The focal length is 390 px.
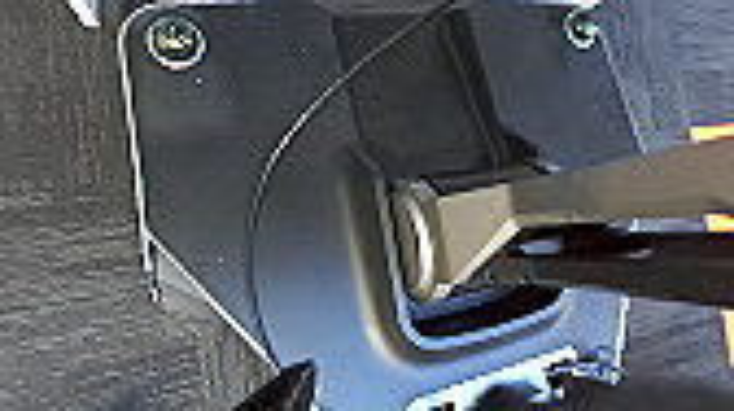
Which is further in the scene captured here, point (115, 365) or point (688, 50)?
point (688, 50)

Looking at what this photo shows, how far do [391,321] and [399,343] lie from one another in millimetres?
25

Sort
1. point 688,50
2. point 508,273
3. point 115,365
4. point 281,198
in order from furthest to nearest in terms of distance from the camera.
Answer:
point 688,50 → point 115,365 → point 281,198 → point 508,273

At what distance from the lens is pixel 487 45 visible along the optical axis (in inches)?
20.59

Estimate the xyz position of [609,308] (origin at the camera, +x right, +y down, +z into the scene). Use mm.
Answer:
(314, 117, 495)

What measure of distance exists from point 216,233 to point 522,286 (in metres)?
0.376

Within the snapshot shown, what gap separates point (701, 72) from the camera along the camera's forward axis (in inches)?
42.25

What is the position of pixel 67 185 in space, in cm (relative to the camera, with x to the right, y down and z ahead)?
(-44.7, -4.6, 59.1)

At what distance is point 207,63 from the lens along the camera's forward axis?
1.342ft

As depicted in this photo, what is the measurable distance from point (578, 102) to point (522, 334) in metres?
0.334

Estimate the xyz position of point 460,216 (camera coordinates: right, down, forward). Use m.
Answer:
(0.077, 0.000, 0.305)

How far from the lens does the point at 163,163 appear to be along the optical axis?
14.93 inches

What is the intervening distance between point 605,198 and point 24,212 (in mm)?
725

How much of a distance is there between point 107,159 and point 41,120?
0.104m

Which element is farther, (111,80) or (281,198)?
(111,80)

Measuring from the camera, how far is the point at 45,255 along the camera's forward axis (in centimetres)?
57.7

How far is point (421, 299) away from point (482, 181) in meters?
0.130

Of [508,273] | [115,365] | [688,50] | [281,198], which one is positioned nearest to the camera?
[508,273]

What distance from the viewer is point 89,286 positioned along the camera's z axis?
0.591 m

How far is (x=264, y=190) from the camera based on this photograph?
0.401 metres

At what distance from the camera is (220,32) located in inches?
16.57

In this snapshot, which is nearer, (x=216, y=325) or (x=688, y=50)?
(x=216, y=325)

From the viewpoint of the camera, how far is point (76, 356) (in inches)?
22.82
